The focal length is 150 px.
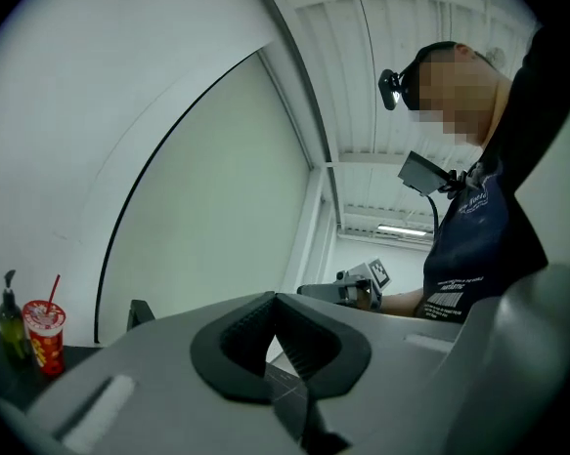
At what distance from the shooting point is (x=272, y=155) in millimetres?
1083

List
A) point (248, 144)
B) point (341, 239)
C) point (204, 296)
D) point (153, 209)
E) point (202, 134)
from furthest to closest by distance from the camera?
point (341, 239), point (248, 144), point (204, 296), point (202, 134), point (153, 209)

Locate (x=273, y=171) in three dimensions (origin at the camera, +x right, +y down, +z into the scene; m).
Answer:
(-0.090, -0.450, 1.123)

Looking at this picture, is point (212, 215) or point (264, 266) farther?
point (264, 266)

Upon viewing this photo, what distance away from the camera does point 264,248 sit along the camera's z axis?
115.9 cm

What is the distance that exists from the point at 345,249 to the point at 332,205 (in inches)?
78.45

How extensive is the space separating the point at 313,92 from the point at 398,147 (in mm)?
1278

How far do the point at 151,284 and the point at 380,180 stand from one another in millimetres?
2951

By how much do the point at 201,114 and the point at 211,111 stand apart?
0.066 metres

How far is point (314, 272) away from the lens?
2479 millimetres

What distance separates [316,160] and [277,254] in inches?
52.83

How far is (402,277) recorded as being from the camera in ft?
11.326

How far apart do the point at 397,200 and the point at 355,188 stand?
0.907m

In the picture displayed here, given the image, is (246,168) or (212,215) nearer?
(212,215)

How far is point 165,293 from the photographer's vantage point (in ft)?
1.602

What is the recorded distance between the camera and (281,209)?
132.8 cm

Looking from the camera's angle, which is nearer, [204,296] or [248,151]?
[204,296]

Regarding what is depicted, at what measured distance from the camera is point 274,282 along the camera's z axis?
139.5 cm

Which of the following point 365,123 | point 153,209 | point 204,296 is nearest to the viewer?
point 153,209

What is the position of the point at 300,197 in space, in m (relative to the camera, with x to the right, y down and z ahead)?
(0.189, -0.357, 1.739)

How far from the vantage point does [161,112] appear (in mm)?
272

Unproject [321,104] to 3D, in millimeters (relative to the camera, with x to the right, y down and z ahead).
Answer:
(375, -1189, 1169)

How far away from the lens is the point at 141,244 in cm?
39.3
